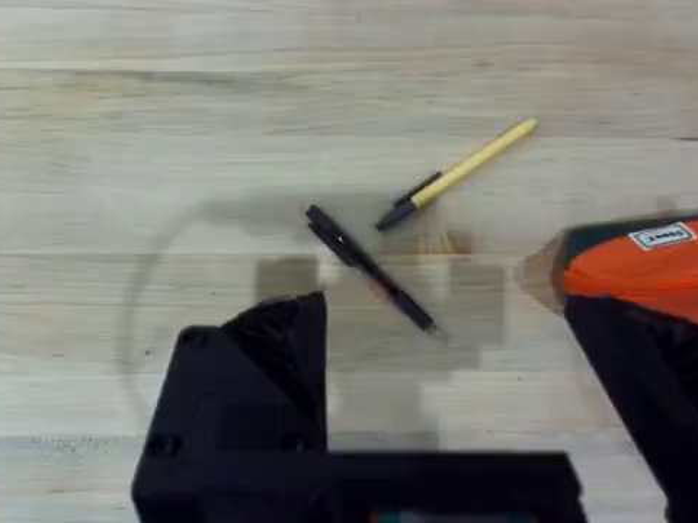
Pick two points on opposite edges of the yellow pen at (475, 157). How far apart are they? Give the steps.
Physical span ≈ 14.2 cm
Edge pixels: (377, 225), (530, 119)
Span in the image = √((530 − 377)² + (225 − 119)²) = 186 px
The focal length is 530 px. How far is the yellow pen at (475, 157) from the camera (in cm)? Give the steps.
Distance from the camera = focal length × physical span / span in the image = 530 × 14.2 / 186 = 40.5 cm
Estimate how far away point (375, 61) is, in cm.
40.4
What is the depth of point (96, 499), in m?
0.405
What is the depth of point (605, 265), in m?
0.365
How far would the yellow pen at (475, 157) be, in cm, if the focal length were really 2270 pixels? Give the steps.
Distance from the camera = focal length × physical span / span in the image = 2270 × 14.2 / 186 = 173.3 cm
